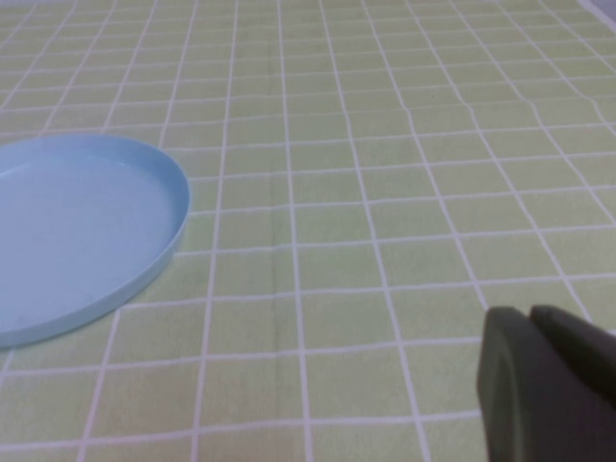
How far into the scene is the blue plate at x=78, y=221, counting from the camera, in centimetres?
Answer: Approx. 36.4 centimetres
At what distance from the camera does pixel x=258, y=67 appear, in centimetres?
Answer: Approx. 52.9 centimetres
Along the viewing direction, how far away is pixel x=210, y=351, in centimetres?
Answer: Approx. 28.5 centimetres
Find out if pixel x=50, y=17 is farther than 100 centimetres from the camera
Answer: No
